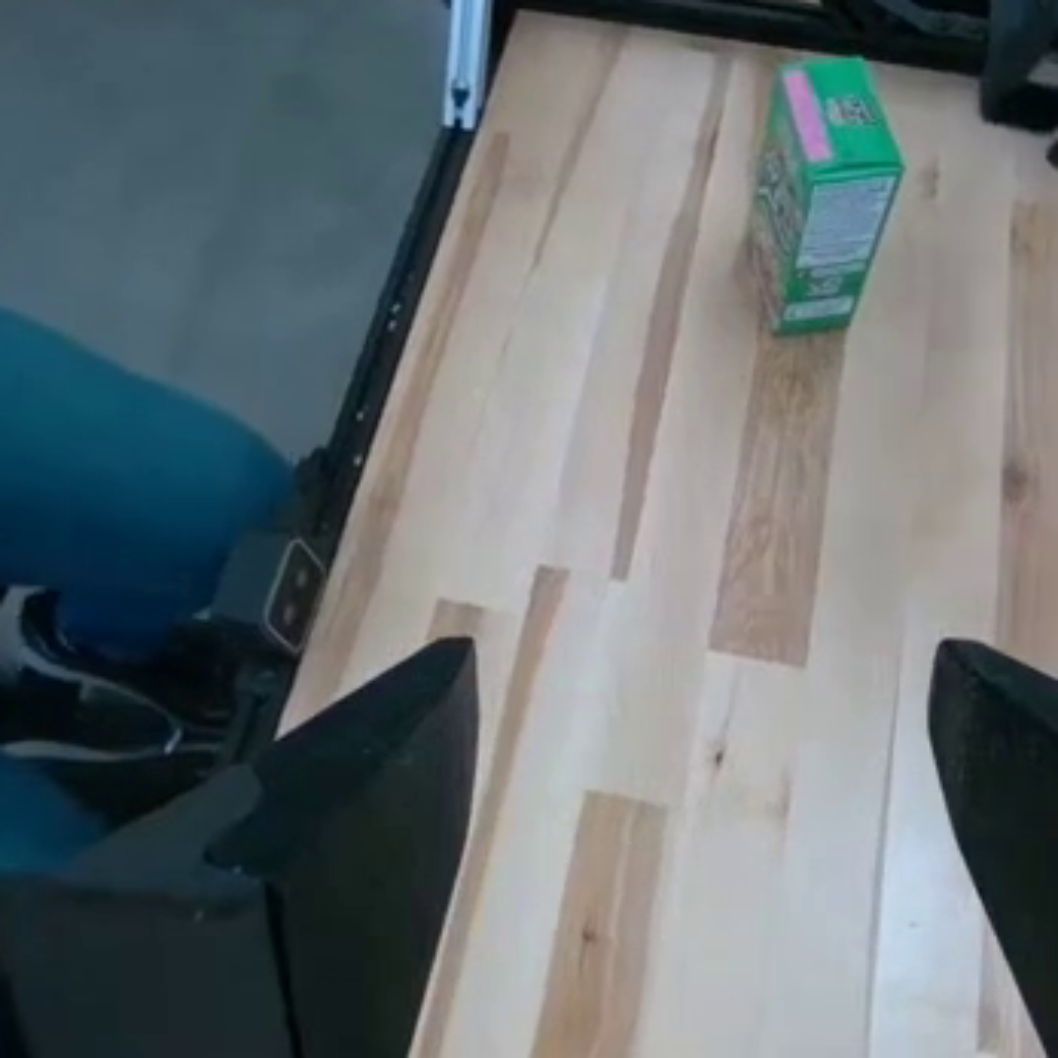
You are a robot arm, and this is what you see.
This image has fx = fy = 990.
What does the green cereal box measure lengthwise? about 13.3 centimetres
